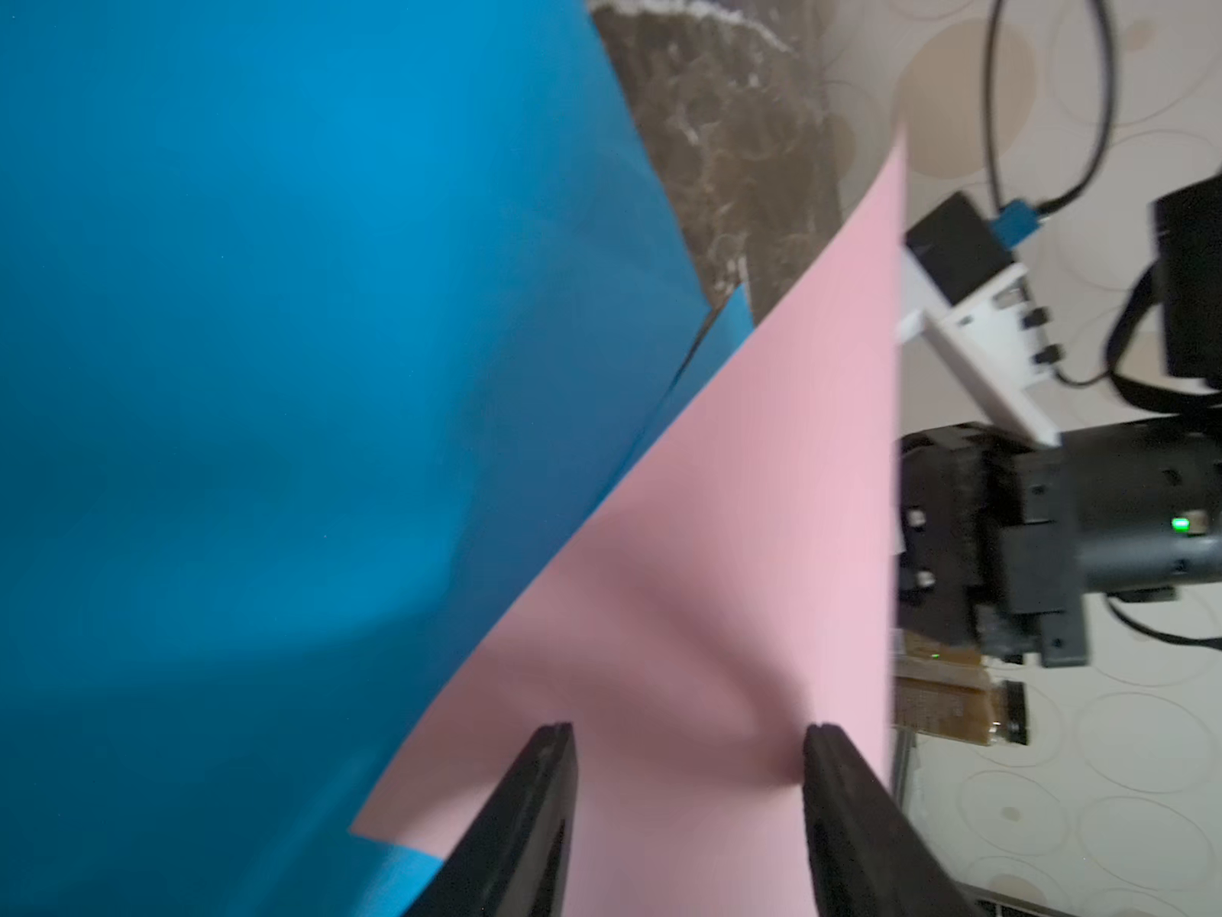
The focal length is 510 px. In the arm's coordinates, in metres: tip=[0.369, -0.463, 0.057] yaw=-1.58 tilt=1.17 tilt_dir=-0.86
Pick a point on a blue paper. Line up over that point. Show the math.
Blue paper: at (334, 310)
Where the gripper would land: (626, 737)
Offset right in the picture ≈ -0.050 m
Offset up in the picture ≈ 0.070 m
Picture right, in the arm's axes = (cos(yaw), sin(yaw)) = (cos(-1.58), sin(-1.58)) = (-0.009, -1.000)
Picture up, in the arm's axes = (-sin(yaw), cos(yaw)) = (1.000, -0.009)
Move = offset right × picture right + offset up × picture up = -0.050 × (-0.009, -1.000) + 0.070 × (1.000, -0.009) = (0.070, 0.049) m
Target = tip + move = (0.369, -0.463) + (0.070, 0.049) = (0.439, -0.414) m
Distance to move = √(0.070² + 0.049²) = 0.085 m
Lined up to begin with (within 0.02 m)? 0.085 ≥ 0.02, so no
